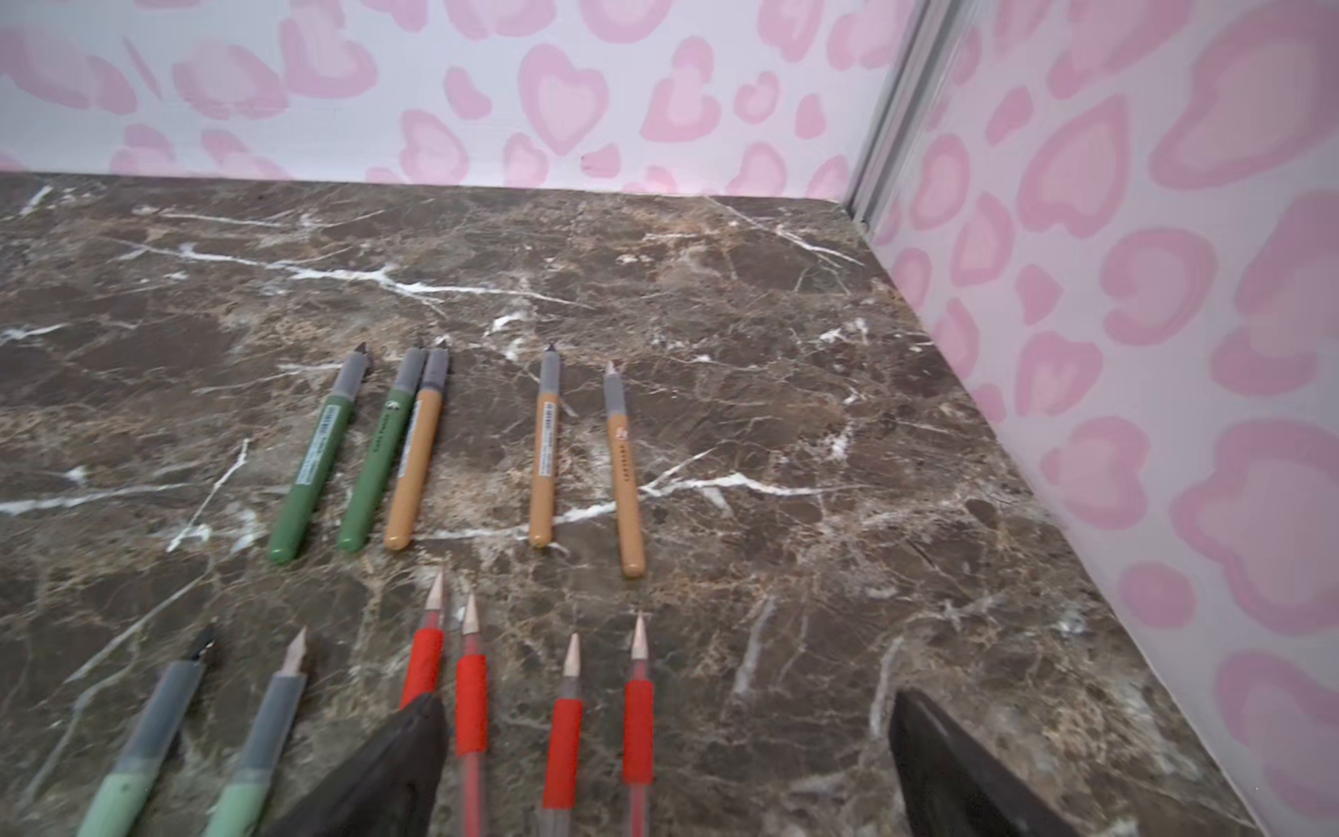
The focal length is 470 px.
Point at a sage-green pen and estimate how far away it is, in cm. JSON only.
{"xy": [290, 527], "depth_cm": 19.8}
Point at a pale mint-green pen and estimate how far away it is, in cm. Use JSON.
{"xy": [244, 792], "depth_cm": 15.0}
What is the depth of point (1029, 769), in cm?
17.9
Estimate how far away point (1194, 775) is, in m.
0.184
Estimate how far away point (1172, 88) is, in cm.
24.3
